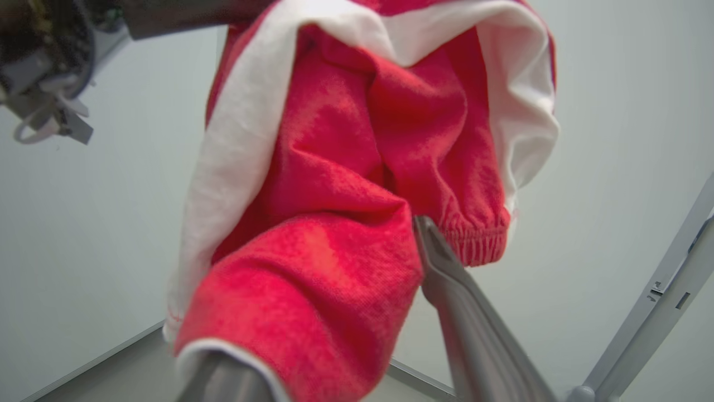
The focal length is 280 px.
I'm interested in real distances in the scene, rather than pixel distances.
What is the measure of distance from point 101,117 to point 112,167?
86mm

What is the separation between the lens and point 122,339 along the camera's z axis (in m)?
0.58

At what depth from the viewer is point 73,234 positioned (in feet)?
1.44

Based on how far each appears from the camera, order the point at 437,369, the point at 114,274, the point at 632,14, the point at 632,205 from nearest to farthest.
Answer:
the point at 632,14
the point at 632,205
the point at 114,274
the point at 437,369

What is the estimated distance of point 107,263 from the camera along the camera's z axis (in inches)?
19.84

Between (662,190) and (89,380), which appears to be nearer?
(662,190)

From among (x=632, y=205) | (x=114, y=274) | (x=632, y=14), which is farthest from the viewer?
(x=114, y=274)

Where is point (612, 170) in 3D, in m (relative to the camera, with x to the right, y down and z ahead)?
(0.450, -0.053, 0.465)

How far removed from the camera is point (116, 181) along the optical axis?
0.48 metres

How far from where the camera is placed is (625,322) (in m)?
0.50

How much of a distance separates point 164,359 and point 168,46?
0.68 meters

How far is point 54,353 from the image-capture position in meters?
0.46

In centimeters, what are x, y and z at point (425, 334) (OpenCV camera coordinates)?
(16.9, 32.6, 66.0)

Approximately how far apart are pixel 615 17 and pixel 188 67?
755mm

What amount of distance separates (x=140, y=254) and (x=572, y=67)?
0.89m

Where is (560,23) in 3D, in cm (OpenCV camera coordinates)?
(33.8, -29.3, 43.6)

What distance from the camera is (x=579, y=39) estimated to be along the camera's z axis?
0.43 meters

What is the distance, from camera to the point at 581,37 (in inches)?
17.02

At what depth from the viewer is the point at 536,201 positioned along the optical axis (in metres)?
0.52

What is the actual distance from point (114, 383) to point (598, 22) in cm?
115.4

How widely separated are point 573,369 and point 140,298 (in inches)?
36.97

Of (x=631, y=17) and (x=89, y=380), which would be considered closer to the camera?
(x=631, y=17)
